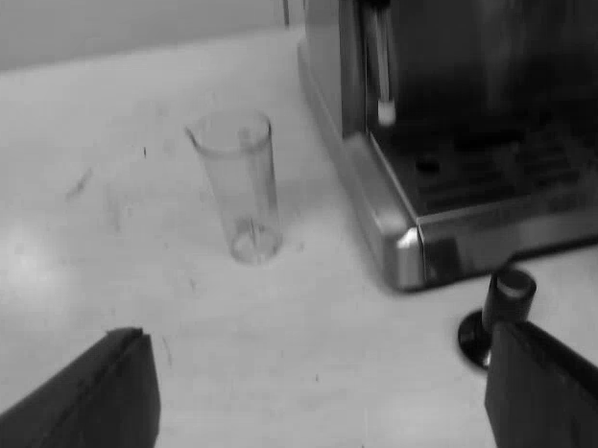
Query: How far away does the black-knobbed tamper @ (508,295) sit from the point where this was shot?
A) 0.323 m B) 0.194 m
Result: A) 0.323 m
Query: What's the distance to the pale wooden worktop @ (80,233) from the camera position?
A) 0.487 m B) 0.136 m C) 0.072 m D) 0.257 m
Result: A) 0.487 m
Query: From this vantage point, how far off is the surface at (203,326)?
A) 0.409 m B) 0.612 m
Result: A) 0.409 m
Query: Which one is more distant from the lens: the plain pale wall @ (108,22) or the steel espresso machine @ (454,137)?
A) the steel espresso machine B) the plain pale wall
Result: B) the plain pale wall
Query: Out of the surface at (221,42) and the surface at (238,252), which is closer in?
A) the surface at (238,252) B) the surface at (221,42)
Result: A) the surface at (238,252)
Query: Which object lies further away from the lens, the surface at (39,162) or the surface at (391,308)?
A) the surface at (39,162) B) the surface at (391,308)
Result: A) the surface at (39,162)
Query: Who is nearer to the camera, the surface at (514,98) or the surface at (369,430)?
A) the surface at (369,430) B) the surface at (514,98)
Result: A) the surface at (369,430)
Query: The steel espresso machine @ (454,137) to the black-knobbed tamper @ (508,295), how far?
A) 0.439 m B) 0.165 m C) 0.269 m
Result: B) 0.165 m
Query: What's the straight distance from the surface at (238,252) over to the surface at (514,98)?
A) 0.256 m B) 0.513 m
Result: A) 0.256 m
